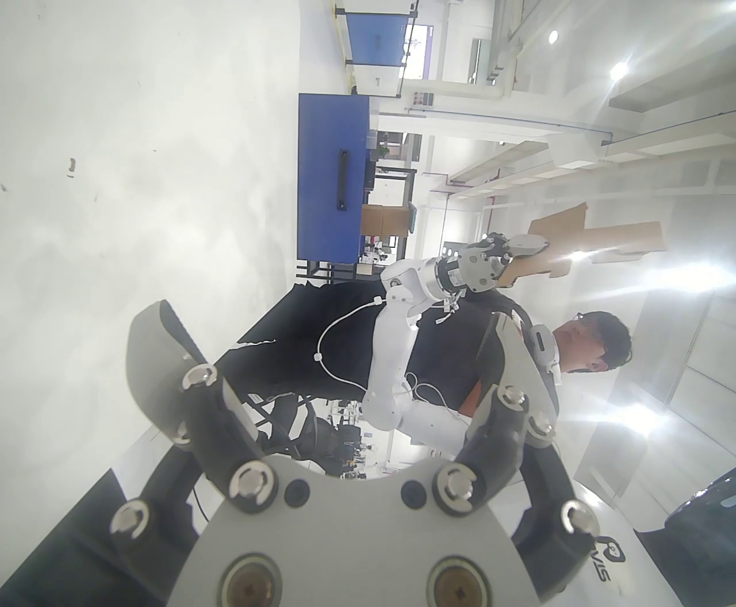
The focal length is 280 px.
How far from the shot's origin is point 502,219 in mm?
7387

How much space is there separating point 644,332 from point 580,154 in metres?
3.489

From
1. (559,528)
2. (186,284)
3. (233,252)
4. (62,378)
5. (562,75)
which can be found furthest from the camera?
(562,75)

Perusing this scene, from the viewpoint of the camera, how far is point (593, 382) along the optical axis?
15.302 ft

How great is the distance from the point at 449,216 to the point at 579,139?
10.928 feet

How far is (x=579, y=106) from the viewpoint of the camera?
4.680 meters

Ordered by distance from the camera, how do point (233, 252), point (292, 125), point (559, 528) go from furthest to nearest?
point (292, 125) → point (233, 252) → point (559, 528)

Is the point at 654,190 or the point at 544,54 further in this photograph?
the point at 544,54

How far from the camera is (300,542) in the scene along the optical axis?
0.163 feet

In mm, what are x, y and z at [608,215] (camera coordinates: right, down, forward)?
(4730, -1650, 4924)

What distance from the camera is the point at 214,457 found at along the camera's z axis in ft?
0.222

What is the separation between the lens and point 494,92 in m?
5.075

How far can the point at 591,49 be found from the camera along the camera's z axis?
4051 mm

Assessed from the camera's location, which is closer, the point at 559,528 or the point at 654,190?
the point at 559,528

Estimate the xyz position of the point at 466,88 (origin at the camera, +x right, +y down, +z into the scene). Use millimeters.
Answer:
(2130, -4209, 5171)

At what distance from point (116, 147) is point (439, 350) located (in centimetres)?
81.5

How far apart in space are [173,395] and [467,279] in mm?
424

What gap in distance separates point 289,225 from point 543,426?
1.971 feet

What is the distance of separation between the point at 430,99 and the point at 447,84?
0.398 m

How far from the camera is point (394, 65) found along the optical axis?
464.2 centimetres

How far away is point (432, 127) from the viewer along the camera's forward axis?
5.643 m

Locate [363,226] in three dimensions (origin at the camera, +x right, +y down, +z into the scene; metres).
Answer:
(0.017, -0.234, 0.843)

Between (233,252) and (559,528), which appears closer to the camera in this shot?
(559,528)
